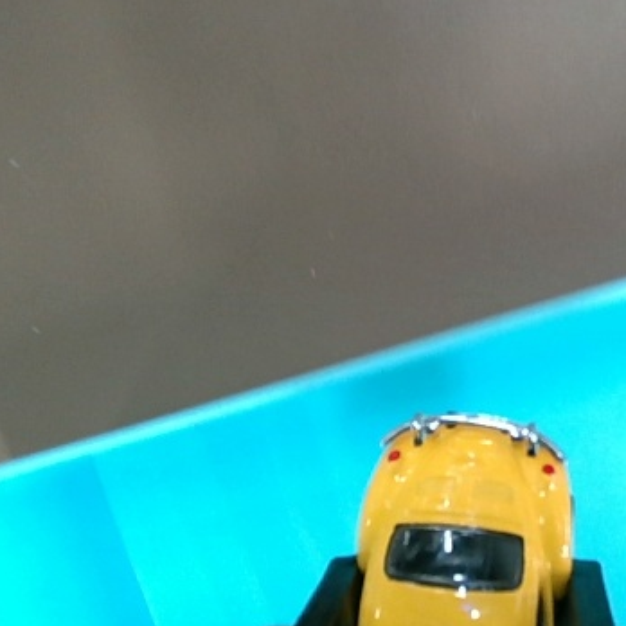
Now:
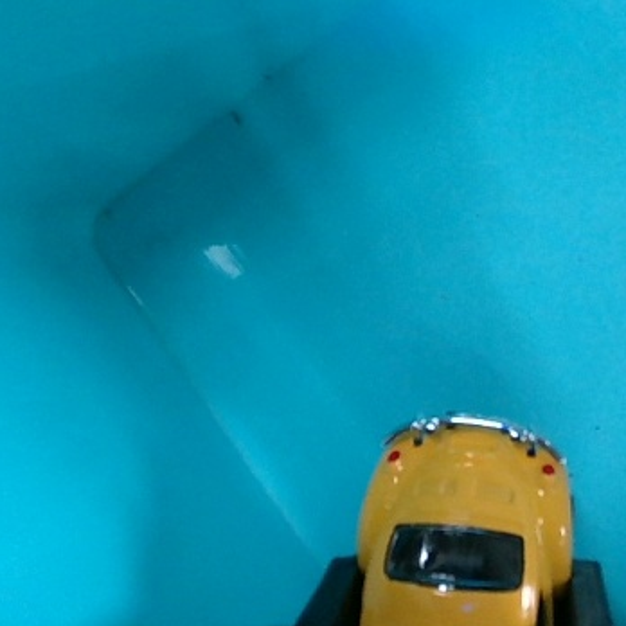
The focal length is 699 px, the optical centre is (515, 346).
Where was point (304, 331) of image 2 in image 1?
[206, 555]
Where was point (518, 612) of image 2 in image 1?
moved
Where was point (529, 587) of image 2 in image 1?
moved
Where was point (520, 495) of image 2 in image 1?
moved
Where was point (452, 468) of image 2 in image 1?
moved
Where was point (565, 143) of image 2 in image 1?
hidden
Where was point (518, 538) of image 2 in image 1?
moved
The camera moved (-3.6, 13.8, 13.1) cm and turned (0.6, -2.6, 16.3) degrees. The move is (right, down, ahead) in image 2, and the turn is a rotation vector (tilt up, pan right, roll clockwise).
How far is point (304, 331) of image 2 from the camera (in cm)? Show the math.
In image 1: (206, 555)
Lens distortion: small
Corrected for the turn = (206, 555) rotated by (-0.6, 2.6, -16.3) degrees = (312, 632)
Parallax in y = 632 − 331 = 301 px
Pixels from centre = 632 − 346 = 286 px
Depth = (focal length × move down − pixels from centre × move ahead) / parallax = (699 × 13.8 − 286 × 13.1) / 301 = (9646.2 − 3746.6) / 301 = 5899.6 / 301 = 19.6 cm
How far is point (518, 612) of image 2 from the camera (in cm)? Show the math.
In image 1: it moved, so can't triangulate
Depth ≈ 12.3 cm
